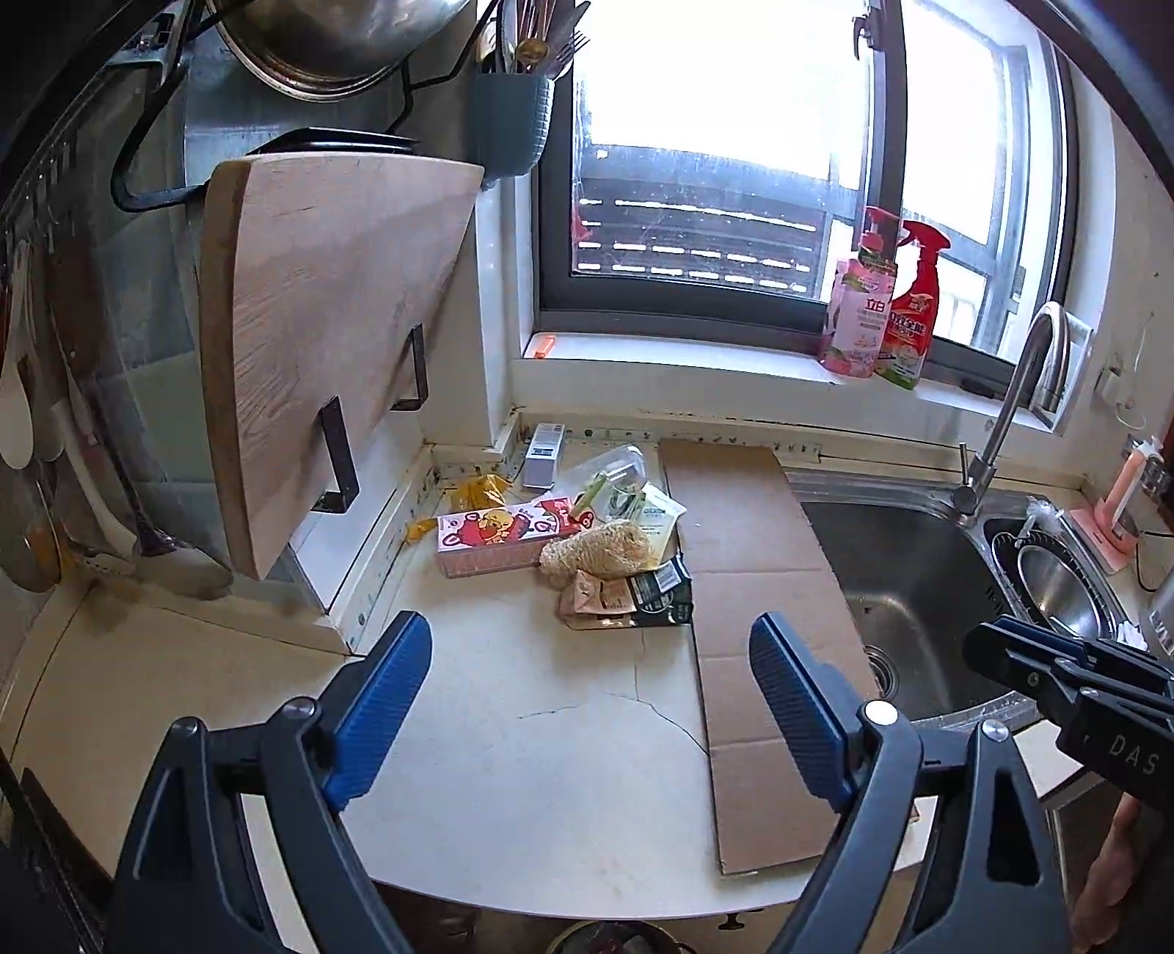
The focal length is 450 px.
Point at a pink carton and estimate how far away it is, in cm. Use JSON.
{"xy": [503, 538], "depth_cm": 41.1}
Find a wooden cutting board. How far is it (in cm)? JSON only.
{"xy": [328, 256], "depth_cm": 16.8}
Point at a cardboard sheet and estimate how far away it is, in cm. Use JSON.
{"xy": [756, 558], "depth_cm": 43.4}
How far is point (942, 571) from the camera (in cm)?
53.6
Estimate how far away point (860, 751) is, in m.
0.06
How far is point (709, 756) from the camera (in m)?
0.28
